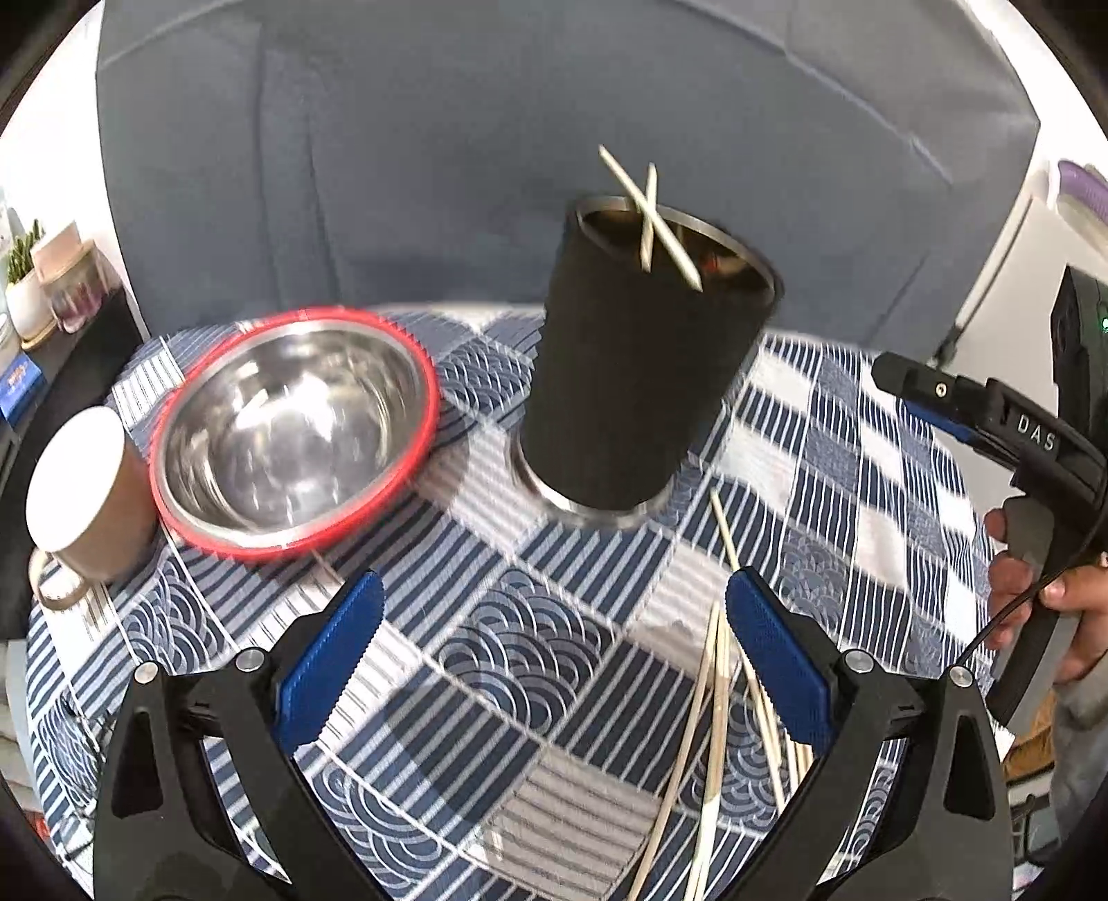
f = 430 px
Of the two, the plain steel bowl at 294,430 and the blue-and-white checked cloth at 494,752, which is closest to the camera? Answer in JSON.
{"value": "blue-and-white checked cloth"}

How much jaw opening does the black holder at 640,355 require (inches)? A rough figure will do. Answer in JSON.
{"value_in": 4}

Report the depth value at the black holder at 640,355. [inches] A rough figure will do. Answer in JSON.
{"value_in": 7}

